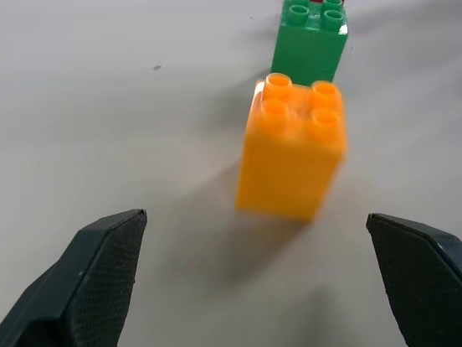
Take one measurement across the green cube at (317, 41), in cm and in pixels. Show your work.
Real size ≈ 3.3 cm
Edges: (277, 34), (344, 46)
Apparent size = √((344 - 277)² + (46 - 34)²) = 68 px
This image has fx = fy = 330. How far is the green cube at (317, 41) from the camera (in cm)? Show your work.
Distance = focal length · real size / apparent size = 330 · 3.3 / 68 = 16.0 cm
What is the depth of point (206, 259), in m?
0.113
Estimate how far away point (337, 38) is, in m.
0.155
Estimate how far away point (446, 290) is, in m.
0.066
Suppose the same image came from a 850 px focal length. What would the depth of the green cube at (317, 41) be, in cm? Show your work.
Distance = focal length · real size / apparent size = 850 · 3.3 / 68 = 41.2 cm
